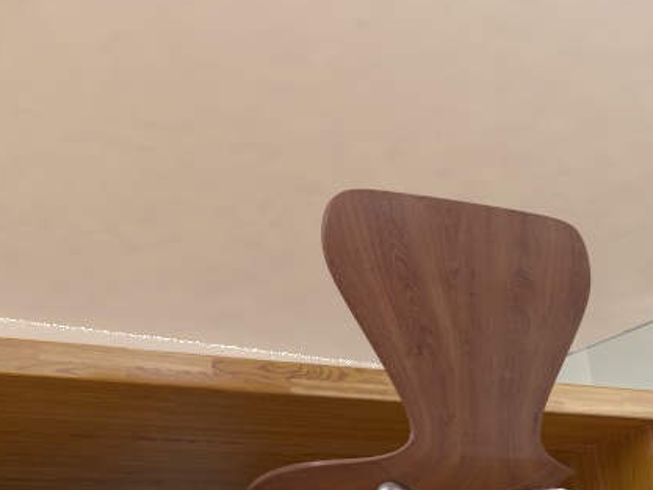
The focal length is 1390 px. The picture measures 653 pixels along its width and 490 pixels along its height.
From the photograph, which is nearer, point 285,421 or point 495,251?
point 495,251

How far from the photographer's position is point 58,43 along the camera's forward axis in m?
5.85

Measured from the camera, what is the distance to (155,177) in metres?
7.04

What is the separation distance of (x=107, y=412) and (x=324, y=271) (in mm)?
6436

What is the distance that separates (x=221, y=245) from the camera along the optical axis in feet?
25.7

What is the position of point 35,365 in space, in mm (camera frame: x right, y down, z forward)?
(-363, 150, 1715)

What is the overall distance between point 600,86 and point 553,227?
16.1ft

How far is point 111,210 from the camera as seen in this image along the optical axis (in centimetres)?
733

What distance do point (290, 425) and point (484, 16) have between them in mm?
4083

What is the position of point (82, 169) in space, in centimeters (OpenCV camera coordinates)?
(-122, -38, 689)

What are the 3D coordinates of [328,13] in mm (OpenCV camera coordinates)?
(5, -969, 5822)

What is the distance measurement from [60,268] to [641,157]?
10.8 feet

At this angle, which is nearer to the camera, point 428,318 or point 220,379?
point 428,318

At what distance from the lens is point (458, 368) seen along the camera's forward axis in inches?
62.6

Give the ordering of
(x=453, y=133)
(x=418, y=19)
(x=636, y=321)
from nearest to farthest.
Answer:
(x=418, y=19) → (x=453, y=133) → (x=636, y=321)

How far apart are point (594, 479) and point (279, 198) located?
16.7 ft

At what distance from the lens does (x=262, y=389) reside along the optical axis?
1877 millimetres

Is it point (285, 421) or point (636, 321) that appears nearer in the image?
point (285, 421)

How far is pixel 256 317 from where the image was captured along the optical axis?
890 centimetres

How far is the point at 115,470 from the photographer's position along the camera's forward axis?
7.34 feet

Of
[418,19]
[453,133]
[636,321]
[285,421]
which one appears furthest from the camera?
[636,321]

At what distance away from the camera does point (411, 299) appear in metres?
1.58

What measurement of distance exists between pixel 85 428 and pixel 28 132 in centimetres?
473
